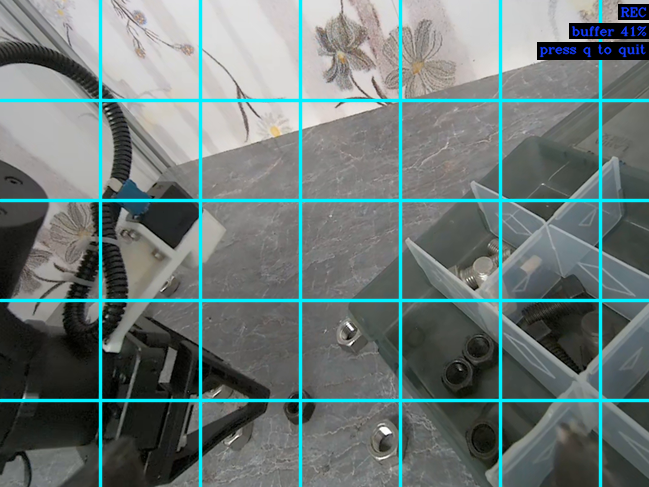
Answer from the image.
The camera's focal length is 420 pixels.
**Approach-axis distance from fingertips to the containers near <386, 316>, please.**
About 20.2 cm along the axis.

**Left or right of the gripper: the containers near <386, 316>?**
Right, that's it.

